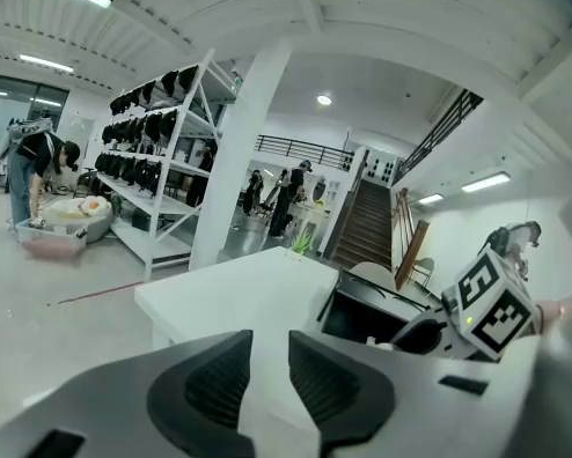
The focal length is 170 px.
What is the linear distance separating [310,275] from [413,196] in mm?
5977

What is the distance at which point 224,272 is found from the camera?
35.3 cm

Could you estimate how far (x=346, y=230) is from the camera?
13.403 feet

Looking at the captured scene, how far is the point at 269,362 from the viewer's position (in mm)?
170

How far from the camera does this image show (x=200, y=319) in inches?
7.75

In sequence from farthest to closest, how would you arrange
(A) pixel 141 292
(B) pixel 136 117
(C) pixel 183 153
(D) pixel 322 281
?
(C) pixel 183 153, (B) pixel 136 117, (D) pixel 322 281, (A) pixel 141 292

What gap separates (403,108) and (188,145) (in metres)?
8.515

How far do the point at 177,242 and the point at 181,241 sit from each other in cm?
11.7

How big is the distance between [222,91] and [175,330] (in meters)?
2.067

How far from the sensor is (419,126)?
5199 millimetres

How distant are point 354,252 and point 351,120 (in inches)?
230.73

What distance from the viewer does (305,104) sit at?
6.616 metres

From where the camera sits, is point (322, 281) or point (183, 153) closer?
point (322, 281)

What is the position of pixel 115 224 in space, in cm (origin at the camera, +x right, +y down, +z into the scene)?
(-206.5, -9.5, 158.3)

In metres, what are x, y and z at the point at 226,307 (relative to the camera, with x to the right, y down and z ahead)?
(-0.092, 0.121, 0.245)

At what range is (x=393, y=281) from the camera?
1.033 m

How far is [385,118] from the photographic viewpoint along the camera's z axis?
570.4 cm

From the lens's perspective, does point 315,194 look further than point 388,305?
Yes

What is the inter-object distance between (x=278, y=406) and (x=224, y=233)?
1740mm

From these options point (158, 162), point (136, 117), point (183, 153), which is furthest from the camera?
point (183, 153)

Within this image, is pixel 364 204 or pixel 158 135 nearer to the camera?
pixel 158 135

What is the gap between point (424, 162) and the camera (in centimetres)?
334.9

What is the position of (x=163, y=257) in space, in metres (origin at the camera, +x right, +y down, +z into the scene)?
(-1.167, 0.256, 1.432)
